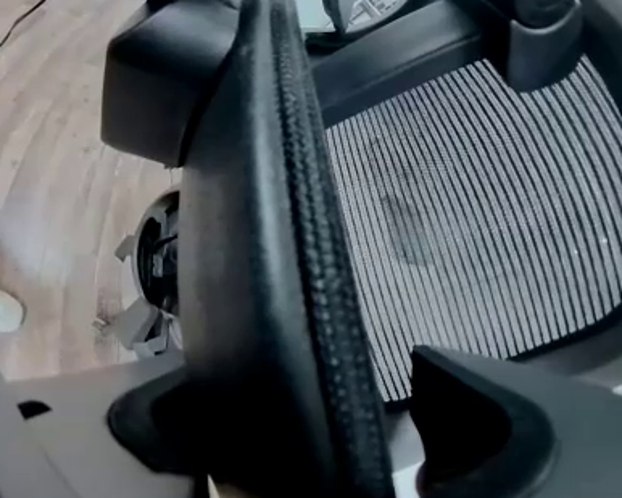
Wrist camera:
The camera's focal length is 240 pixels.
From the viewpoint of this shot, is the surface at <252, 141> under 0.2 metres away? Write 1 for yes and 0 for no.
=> 1
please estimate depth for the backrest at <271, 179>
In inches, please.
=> approx. 3.1 inches
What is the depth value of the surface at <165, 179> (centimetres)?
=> approx. 93.1 centimetres
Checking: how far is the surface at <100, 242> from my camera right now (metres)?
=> approx. 0.712 metres
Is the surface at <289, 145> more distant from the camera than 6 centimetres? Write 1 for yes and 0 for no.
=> 1
